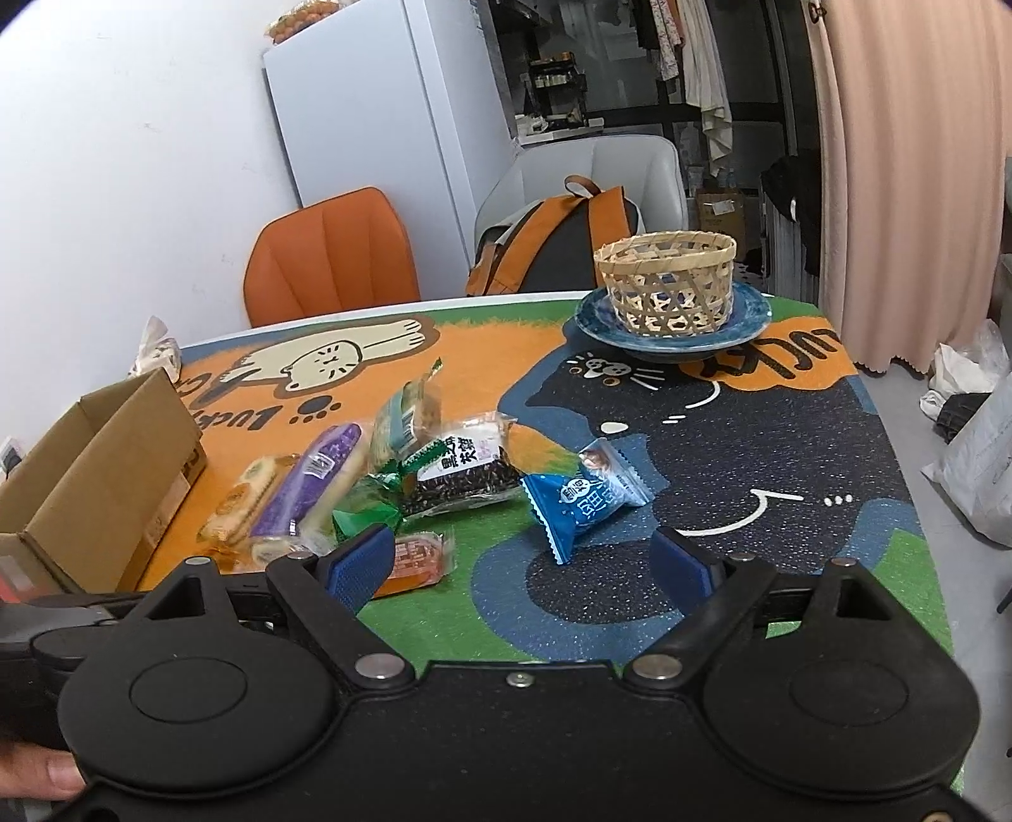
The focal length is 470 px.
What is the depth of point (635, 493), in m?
0.231
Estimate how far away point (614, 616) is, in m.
0.189
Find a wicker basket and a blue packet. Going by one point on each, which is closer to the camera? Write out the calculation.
Wicker basket: pixel (669, 281), depth ≈ 30.4 cm
Blue packet: pixel (606, 484), depth ≈ 21.8 cm
Comparison: 21.8 < 30.4
Closer to the camera: blue packet
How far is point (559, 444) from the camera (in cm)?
29.7
